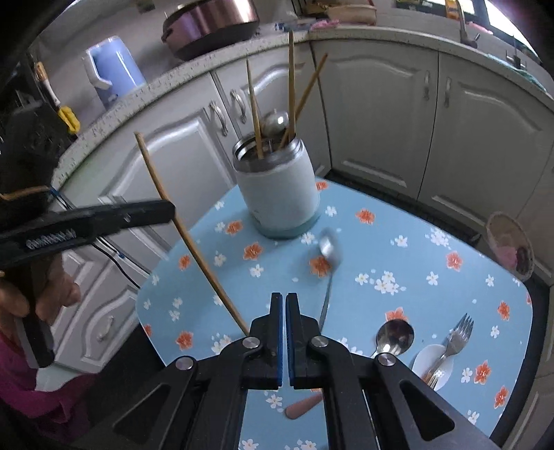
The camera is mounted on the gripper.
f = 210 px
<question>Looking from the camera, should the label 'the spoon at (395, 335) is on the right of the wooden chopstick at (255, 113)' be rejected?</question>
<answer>no</answer>
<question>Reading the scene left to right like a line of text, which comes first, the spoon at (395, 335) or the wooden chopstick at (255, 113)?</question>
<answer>the wooden chopstick</answer>
